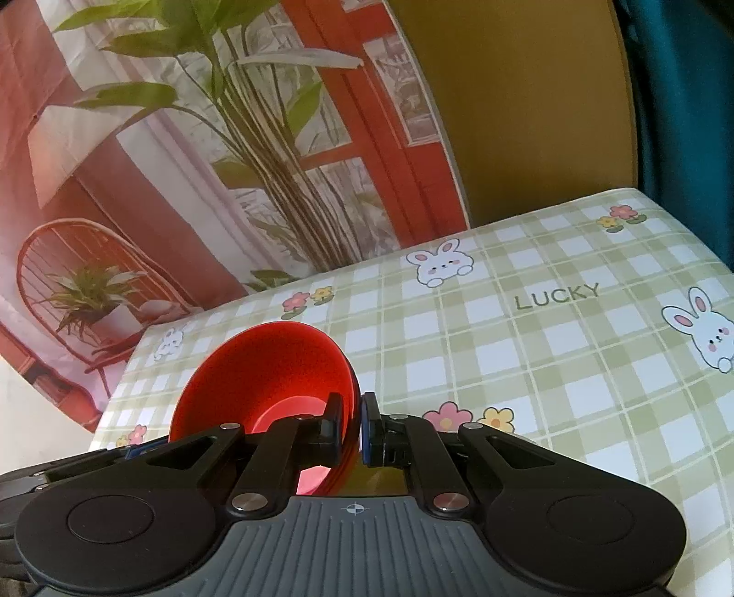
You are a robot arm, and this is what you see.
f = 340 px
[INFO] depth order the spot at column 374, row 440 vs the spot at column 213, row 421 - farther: the spot at column 213, row 421
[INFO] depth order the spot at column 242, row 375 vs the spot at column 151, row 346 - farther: the spot at column 151, row 346
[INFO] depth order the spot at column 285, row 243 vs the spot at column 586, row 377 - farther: the spot at column 285, row 243
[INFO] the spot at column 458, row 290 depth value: 36 cm
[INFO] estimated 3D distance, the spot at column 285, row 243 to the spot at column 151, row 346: 33 cm
